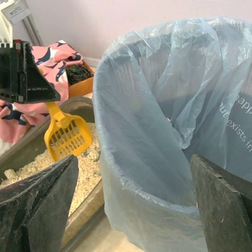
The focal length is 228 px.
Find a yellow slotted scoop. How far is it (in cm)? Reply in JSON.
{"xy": [67, 137], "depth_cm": 47.8}
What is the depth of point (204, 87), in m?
0.31
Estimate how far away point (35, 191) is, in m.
0.09
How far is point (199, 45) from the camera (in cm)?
28.9
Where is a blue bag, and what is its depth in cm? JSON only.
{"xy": [233, 105], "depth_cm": 32.5}
